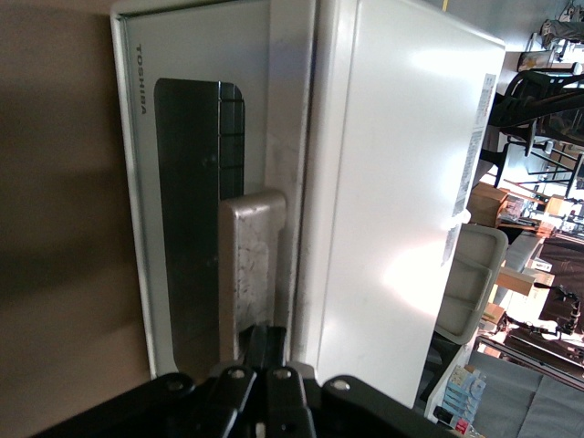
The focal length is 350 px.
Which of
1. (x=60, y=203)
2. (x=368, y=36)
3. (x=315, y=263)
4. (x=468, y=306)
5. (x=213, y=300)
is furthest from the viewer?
(x=468, y=306)

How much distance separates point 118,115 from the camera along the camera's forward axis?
268 millimetres

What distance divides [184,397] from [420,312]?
22.9 cm

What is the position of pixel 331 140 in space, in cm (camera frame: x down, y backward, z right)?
(-3.0, -13.4, 1.3)

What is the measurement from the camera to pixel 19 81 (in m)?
0.220

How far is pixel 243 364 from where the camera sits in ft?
0.382

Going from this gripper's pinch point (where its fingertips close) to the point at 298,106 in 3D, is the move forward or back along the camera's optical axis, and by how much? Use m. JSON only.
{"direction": "back", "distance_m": 0.024}

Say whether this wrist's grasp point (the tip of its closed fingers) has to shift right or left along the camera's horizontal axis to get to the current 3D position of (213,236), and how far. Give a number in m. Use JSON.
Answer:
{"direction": "left", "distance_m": 0.037}

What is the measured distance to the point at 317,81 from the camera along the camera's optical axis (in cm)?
12.5

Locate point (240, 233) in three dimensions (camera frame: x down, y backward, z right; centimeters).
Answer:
(0.5, -13.3, -2.1)

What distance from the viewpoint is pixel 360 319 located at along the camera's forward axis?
0.201 metres

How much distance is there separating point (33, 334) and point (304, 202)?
0.849 ft

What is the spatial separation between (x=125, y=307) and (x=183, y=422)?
0.278 metres

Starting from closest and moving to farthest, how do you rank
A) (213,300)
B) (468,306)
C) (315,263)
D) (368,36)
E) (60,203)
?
(368,36)
(315,263)
(213,300)
(60,203)
(468,306)

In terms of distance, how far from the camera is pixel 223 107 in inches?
6.54

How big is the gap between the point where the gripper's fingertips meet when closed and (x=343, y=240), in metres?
0.054

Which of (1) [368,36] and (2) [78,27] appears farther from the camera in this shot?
(2) [78,27]

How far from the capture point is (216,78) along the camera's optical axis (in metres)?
0.165

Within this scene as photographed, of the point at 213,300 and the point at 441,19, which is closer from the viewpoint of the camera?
the point at 441,19

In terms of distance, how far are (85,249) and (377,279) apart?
22.9 cm

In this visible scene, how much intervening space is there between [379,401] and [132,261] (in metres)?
0.277

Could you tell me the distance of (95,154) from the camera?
0.868 feet

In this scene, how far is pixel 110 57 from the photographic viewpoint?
253 mm

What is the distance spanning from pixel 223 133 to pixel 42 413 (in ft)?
0.970

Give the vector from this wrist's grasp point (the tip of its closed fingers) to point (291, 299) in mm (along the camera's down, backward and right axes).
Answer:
(-18, -2, 8)

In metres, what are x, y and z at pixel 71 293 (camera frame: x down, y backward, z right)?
(0.059, -0.281, -0.181)

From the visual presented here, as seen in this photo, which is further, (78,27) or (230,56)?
(78,27)
